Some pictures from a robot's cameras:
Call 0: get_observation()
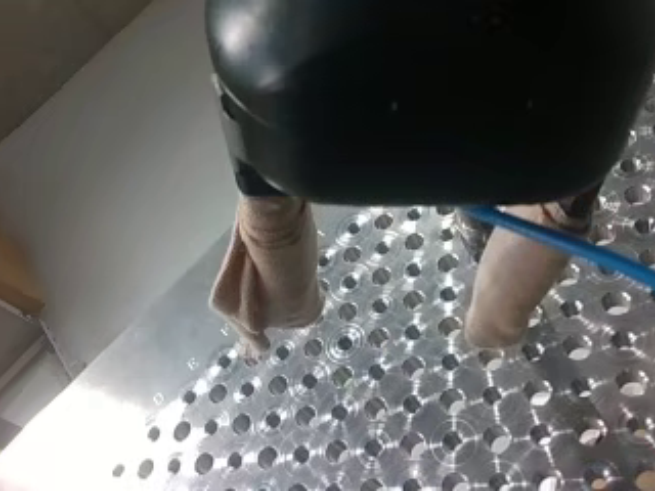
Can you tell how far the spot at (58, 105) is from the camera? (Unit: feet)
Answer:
7.0 feet
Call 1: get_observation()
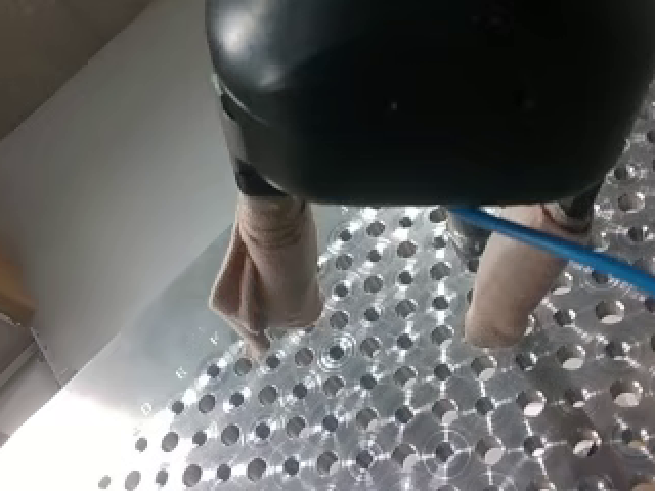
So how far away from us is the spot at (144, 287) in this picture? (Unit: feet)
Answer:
4.6 feet
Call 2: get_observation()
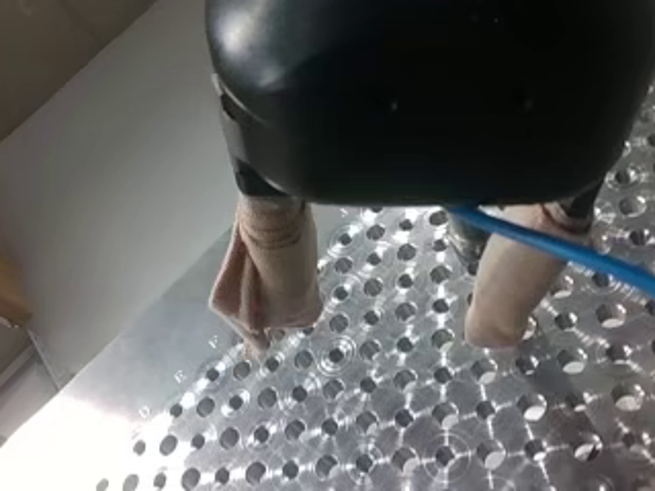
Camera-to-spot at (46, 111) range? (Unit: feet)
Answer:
7.1 feet
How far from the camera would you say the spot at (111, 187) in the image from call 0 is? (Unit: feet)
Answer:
5.6 feet
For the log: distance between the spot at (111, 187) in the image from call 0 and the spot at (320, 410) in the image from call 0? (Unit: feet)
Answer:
5.2 feet
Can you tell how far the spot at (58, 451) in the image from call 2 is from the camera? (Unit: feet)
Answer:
0.9 feet
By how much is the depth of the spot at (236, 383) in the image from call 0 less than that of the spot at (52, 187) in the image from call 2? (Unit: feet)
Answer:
5.2 feet
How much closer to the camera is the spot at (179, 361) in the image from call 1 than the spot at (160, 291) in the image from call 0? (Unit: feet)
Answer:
3.6 feet
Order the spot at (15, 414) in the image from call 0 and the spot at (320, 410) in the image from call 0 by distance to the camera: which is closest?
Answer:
the spot at (320, 410) in the image from call 0
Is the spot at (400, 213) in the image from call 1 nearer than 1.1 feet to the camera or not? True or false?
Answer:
true
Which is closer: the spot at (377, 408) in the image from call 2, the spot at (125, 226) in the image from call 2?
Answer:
the spot at (377, 408) in the image from call 2
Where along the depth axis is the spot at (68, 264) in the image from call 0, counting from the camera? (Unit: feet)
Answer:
5.2 feet
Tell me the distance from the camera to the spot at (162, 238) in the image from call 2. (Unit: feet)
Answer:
4.9 feet
